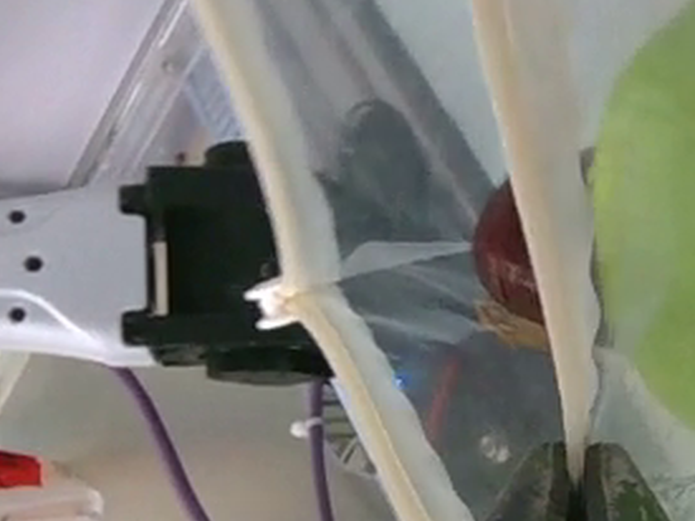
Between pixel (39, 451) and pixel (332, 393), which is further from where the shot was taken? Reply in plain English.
Between pixel (332, 393) and pixel (39, 451), the one lying at greater depth is pixel (39, 451).
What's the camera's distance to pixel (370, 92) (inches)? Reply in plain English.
The distance between the lens and pixel (370, 92) is 22.3 in.
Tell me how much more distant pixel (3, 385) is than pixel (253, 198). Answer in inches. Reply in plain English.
The depth of pixel (3, 385) exceeds that of pixel (253, 198) by 17.6 in.
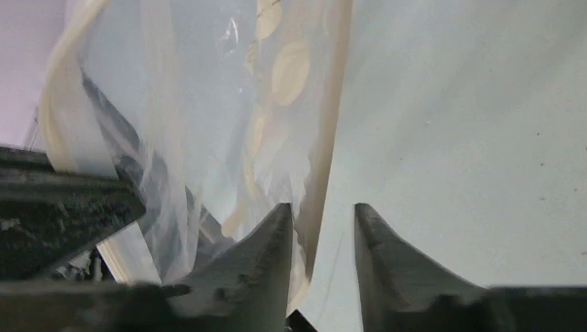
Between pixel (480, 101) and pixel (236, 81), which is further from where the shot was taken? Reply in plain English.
Between pixel (236, 81) and pixel (480, 101), the one lying at greater depth is pixel (236, 81).
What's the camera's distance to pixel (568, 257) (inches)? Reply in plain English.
The distance between the lens and pixel (568, 257) is 8.7 in.
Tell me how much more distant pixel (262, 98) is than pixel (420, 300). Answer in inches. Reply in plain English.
The depth of pixel (262, 98) exceeds that of pixel (420, 300) by 11.3 in.
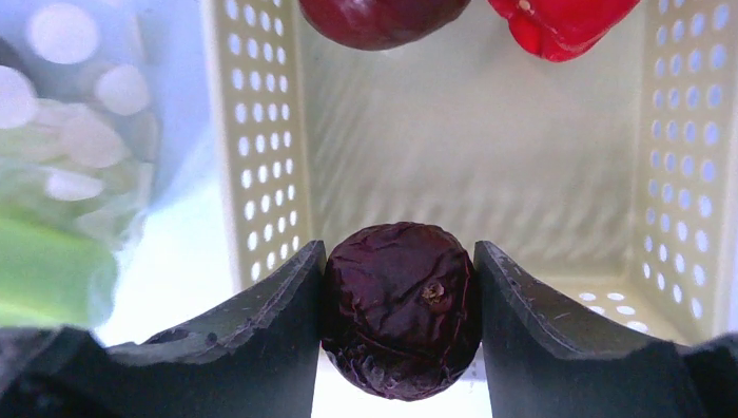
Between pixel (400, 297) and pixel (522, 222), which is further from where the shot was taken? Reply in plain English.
Between pixel (522, 222) and pixel (400, 297), the one lying at greater depth is pixel (522, 222).
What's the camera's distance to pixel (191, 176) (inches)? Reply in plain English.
The distance between the lens and pixel (191, 176) is 11.6 in.
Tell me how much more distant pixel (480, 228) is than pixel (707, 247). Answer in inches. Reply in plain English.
The depth of pixel (480, 228) exceeds that of pixel (707, 247) by 3.5 in.
